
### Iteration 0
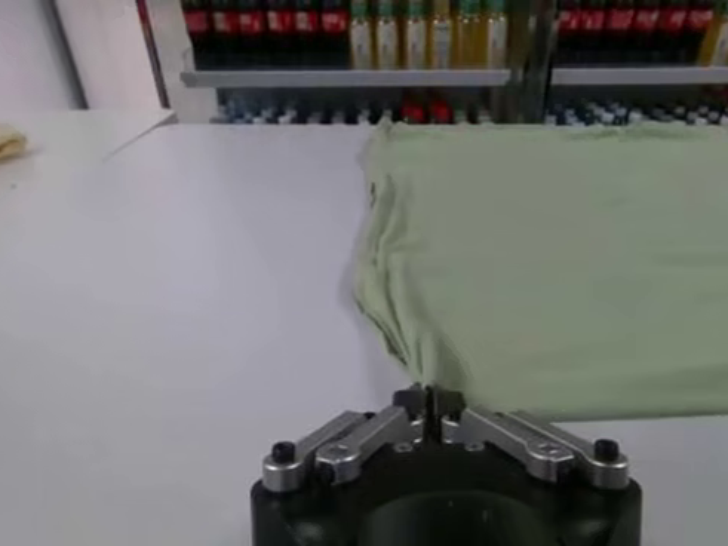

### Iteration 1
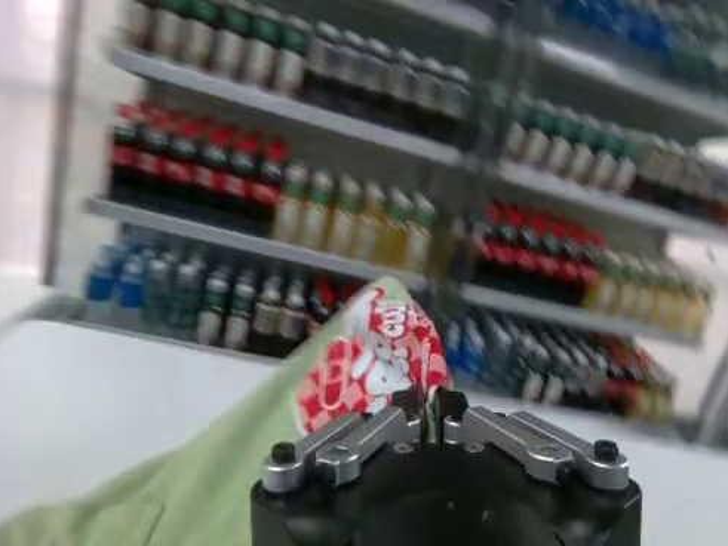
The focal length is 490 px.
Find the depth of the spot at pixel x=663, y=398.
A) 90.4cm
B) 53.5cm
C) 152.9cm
C

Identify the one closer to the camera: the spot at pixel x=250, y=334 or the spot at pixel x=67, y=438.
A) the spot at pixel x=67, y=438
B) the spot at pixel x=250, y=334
A

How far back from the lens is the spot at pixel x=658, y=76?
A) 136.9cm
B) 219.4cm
A

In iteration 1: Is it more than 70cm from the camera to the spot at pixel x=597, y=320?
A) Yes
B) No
A

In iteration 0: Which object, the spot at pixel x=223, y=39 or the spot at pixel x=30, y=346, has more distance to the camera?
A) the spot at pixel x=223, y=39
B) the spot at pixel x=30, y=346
A

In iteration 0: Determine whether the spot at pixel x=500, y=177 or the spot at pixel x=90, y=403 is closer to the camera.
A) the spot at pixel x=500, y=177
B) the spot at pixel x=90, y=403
B

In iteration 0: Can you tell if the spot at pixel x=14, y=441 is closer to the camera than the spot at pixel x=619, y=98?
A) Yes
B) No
A

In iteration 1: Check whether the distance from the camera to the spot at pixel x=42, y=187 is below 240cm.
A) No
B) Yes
B

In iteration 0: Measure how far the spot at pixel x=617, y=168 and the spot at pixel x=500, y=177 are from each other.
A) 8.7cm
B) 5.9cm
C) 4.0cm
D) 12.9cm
D

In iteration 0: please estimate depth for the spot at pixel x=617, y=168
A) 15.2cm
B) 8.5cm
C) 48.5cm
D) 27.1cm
C

